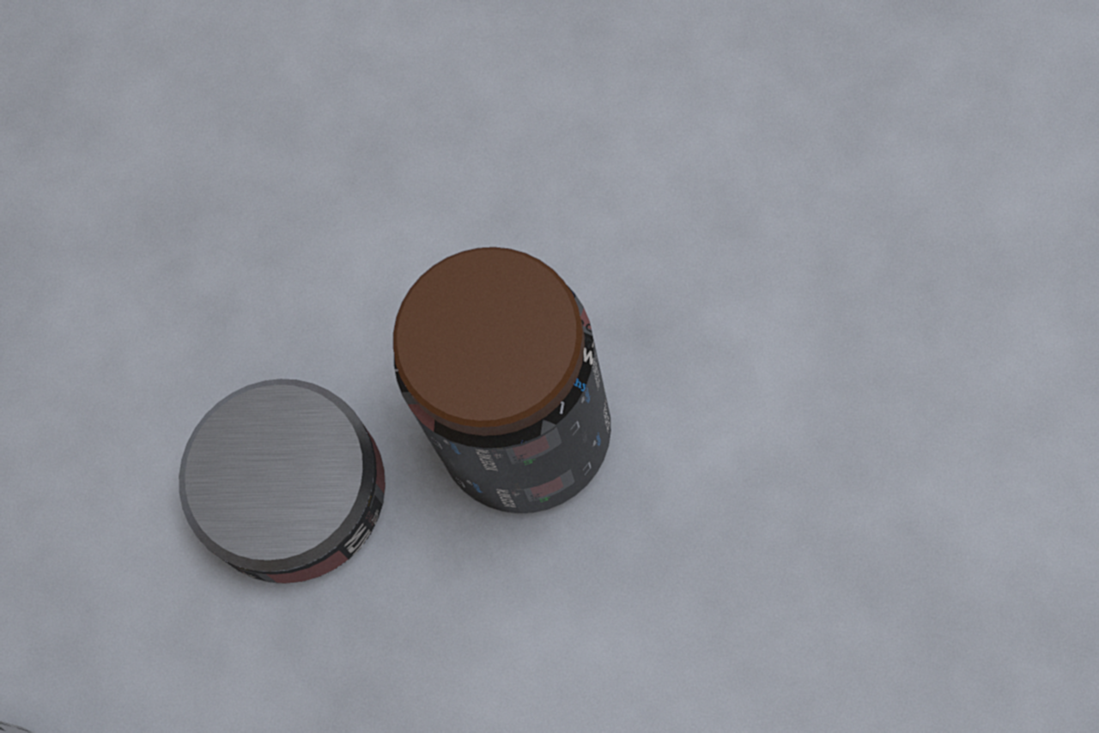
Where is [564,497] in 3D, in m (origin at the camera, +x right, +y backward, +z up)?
(0.006, -0.722, -0.056)

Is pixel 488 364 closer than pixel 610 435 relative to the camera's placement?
Yes

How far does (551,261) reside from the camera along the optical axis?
77.1 cm

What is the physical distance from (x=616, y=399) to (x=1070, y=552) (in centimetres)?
20.4

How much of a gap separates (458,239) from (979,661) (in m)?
0.30

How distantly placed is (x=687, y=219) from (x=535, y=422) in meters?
0.19

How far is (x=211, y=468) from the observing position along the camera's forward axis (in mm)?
719

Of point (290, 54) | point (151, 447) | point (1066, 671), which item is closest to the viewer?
point (1066, 671)

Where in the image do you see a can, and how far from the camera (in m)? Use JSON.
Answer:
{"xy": [282, 481], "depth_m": 0.714}

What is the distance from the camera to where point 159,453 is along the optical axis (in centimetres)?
76.1

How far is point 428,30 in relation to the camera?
0.81 metres

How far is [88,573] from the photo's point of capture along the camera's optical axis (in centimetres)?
74.6

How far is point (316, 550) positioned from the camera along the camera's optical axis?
704 mm

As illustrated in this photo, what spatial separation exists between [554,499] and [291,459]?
4.45 inches

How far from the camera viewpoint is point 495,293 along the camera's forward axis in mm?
627

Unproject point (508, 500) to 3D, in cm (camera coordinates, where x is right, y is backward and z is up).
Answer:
(-1.7, -70.8, -5.7)

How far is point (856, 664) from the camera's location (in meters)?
0.70

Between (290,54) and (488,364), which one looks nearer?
(488,364)
